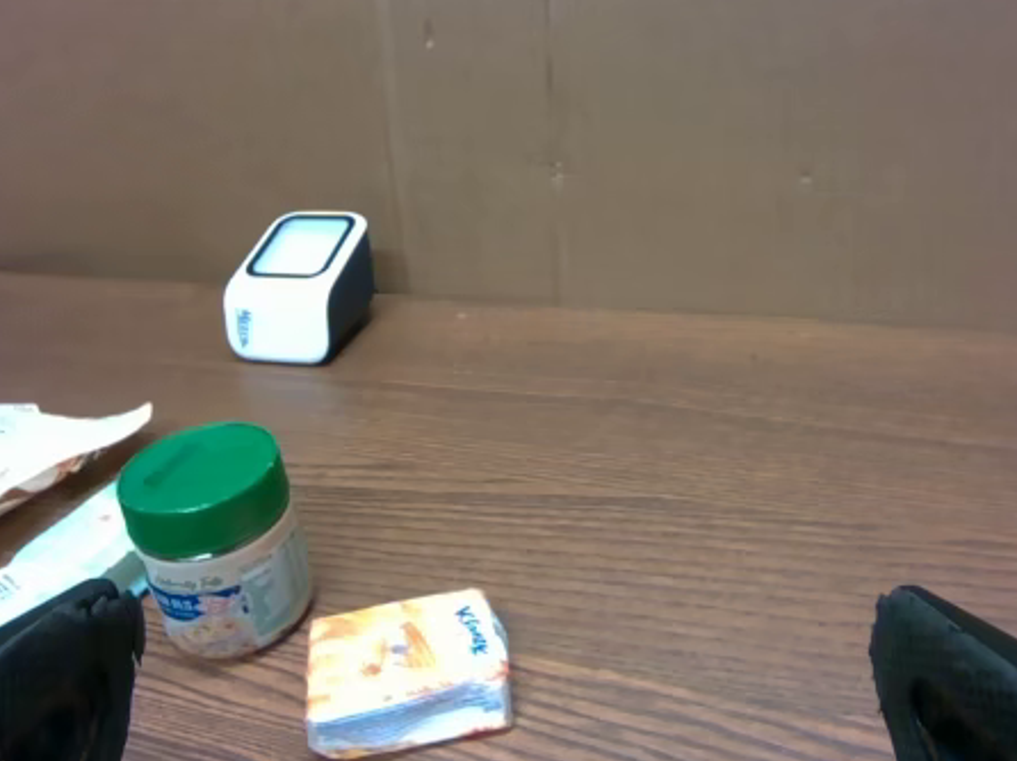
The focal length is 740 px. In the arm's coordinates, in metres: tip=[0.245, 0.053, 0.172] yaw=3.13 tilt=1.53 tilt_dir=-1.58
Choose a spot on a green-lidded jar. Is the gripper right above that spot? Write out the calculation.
Green-lidded jar: pixel (210, 516)
Going straight down, the gripper lands: below the image
Gap right in the image ≈ -0.127 m
Gap up in the image ≈ 0.158 m
Image right, in the arm's axes = (cos(yaw), sin(yaw)) = (cos(3.13), sin(3.13)) = (-1.000, 0.012)
Image up, in the arm's axes = (-sin(yaw), cos(yaw)) = (-0.012, -1.000)
Move = gap right · image right + gap up · image up = -0.127 · (-1.000, 0.012) + 0.158 · (-0.012, -1.000) = (0.125, -0.160) m
Target = tip + move = (0.245, 0.053) + (0.125, -0.160) = (0.370, -0.107) m
Length of the move = √(0.125² + (-0.160)²) = 0.203 m
Lined up (within 0.02 m)? 0.203 ≥ 0.02, so no
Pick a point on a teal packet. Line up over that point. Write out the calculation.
Teal packet: pixel (83, 550)
Going straight down, the gripper lands: below the image
Gap right in the image ≈ -0.223 m
Gap up in the image ≈ 0.205 m
Image right, in the arm's axes = (cos(yaw), sin(yaw)) = (cos(3.13), sin(3.13)) = (-1.000, 0.012)
Image up, in the arm's axes = (-sin(yaw), cos(yaw)) = (-0.012, -1.000)
Move = gap right · image right + gap up · image up = -0.223 · (-1.000, 0.012) + 0.205 · (-0.012, -1.000) = (0.221, -0.208) m
Target = tip + move = (0.245, 0.053) + (0.221, -0.208) = (0.466, -0.155) m
Length of the move = √(0.221² + (-0.208)²) = 0.303 m
Lined up before the move (within 0.02 m)? 0.303 ≥ 0.02, so no
